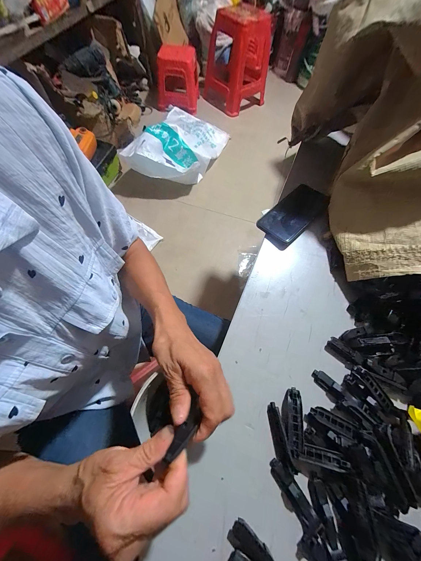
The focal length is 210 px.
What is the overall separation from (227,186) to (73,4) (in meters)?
1.102

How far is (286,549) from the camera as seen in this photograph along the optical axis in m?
0.230

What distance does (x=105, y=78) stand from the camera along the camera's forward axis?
1.100m

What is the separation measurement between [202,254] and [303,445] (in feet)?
2.881

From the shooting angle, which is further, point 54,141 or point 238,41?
point 238,41

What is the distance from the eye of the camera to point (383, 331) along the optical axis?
0.325m

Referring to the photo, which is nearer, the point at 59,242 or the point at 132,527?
the point at 132,527

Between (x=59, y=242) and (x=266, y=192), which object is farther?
(x=266, y=192)

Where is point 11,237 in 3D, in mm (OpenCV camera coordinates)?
(-157, -34, 162)

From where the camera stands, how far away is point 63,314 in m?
0.224

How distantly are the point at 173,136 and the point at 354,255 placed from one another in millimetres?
1131

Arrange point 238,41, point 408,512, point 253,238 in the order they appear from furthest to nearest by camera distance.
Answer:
point 238,41 → point 253,238 → point 408,512

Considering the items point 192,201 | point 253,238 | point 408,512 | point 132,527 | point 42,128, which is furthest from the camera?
point 192,201

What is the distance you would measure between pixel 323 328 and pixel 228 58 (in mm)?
2129

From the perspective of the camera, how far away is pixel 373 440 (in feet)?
0.822

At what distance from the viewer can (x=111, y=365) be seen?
0.408 m

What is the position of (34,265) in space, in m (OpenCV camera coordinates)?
(-0.159, -0.014, 0.187)

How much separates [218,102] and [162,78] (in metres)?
0.464

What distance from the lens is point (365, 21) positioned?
0.315 m

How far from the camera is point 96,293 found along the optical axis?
0.801 ft

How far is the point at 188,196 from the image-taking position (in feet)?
3.892

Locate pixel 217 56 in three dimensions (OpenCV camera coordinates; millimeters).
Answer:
(52, -1725, 1586)

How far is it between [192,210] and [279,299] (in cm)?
94.3
